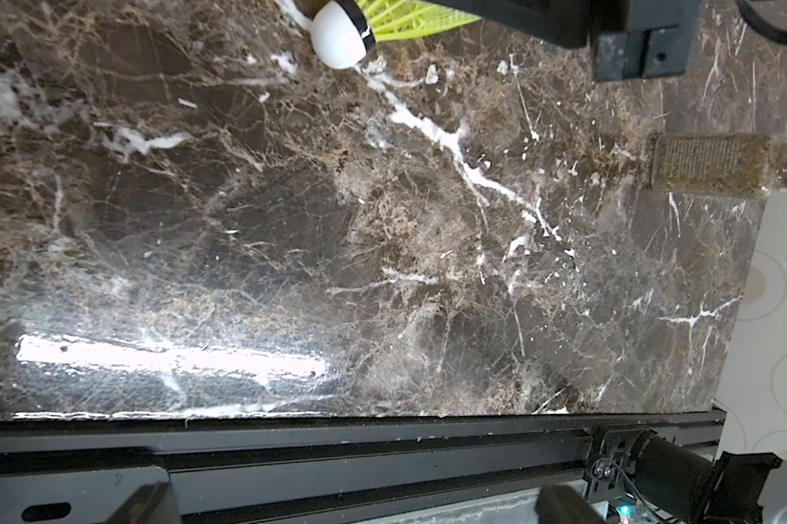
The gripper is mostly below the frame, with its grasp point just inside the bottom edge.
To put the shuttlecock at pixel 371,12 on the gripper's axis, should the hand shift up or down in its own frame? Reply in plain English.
In the end effector's frame, pointing straight at the shuttlecock at pixel 371,12 requires the gripper to move up.
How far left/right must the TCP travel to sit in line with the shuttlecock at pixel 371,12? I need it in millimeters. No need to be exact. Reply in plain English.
Measured sideways from the fingers, the position of the shuttlecock at pixel 371,12 is 8 mm right.
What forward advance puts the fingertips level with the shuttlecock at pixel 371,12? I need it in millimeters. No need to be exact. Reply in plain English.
The approach depth from the fingertips to the shuttlecock at pixel 371,12 is about 168 mm.
